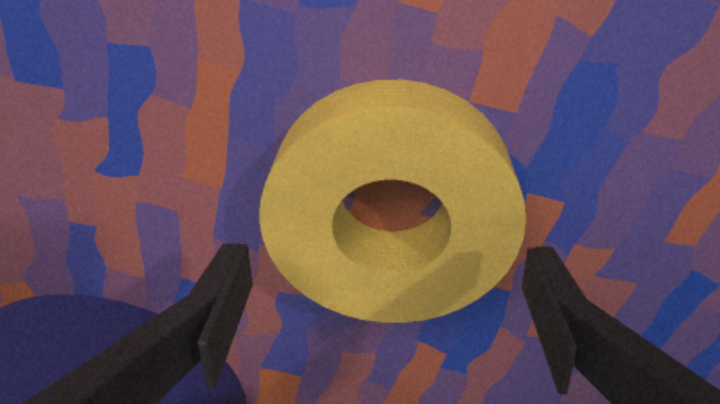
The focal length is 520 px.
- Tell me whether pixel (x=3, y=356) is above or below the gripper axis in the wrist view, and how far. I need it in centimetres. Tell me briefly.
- 4.7 centimeters down in the tool frame.
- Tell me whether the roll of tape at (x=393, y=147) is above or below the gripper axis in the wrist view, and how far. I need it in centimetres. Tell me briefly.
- 2.5 centimeters up in the tool frame.
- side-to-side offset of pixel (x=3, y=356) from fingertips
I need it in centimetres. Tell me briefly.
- 11.8 centimeters left to line up with pixel (x=3, y=356).
